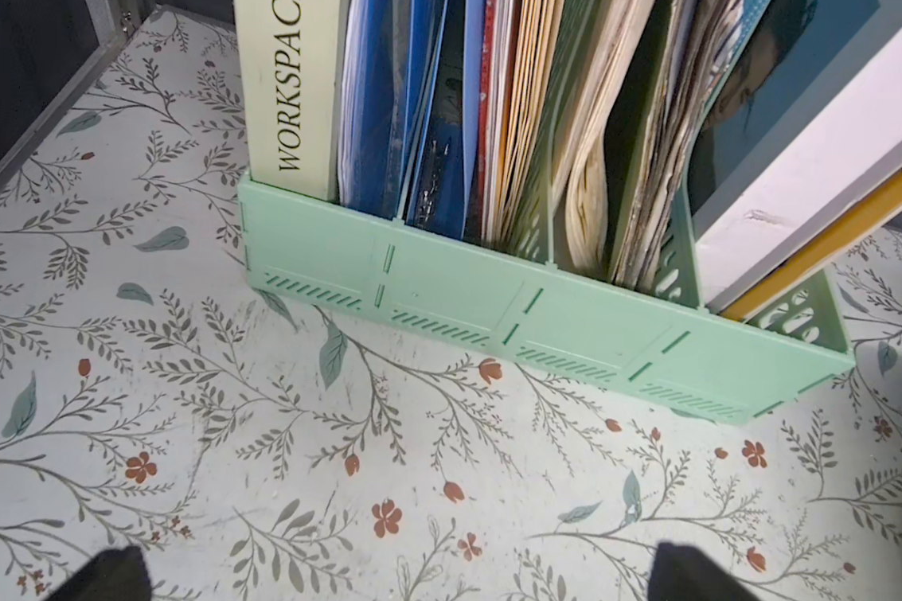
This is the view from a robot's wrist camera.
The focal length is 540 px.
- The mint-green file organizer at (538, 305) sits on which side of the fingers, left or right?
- right
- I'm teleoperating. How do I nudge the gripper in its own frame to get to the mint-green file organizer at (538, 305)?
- 79 millimetres to the right, 57 millimetres down, 185 millimetres forward
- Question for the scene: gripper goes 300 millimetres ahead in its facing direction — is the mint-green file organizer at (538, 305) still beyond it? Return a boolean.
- false
